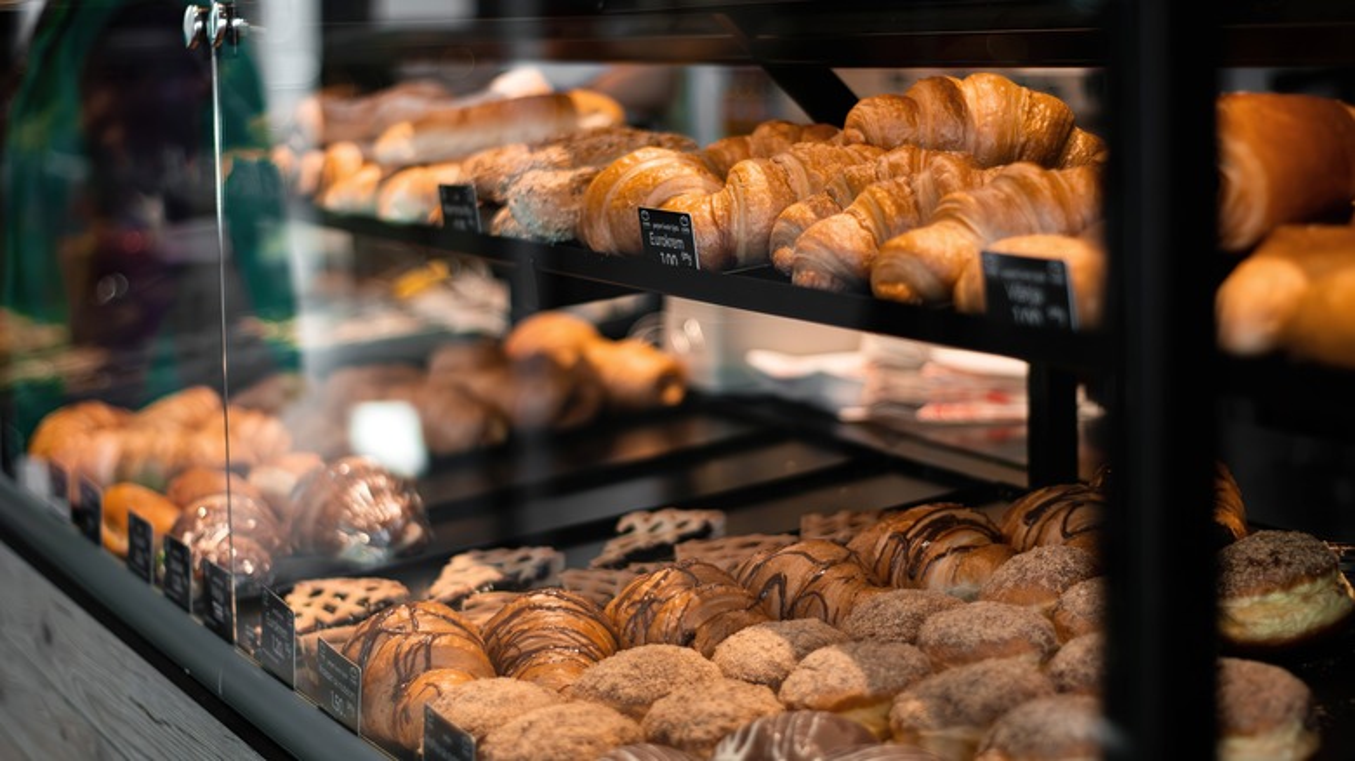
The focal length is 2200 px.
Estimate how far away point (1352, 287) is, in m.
0.983
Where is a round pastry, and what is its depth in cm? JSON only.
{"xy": [933, 549], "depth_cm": 139.1}
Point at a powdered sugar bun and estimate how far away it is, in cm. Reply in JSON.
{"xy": [987, 635], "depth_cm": 121.7}
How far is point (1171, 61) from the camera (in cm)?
89.6
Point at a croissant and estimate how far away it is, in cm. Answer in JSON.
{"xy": [975, 120], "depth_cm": 129.1}
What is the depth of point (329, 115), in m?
1.906
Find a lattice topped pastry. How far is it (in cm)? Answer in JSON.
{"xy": [657, 534], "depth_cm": 167.6}
